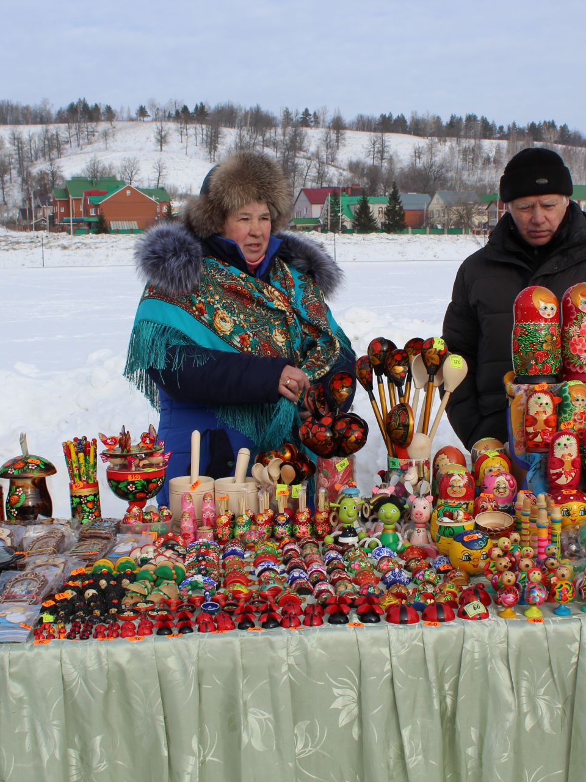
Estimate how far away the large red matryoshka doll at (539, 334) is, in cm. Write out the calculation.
Edges: (534, 285), (537, 383)
Real size ≈ 28.8 cm
Apparent size = √((537 - 534)² + (383 - 285)²) = 98 px
Focal length ≈ 810 px
Depth = focal length × real size / apparent size = 810 × 28.8 / 98 = 238.0 cm
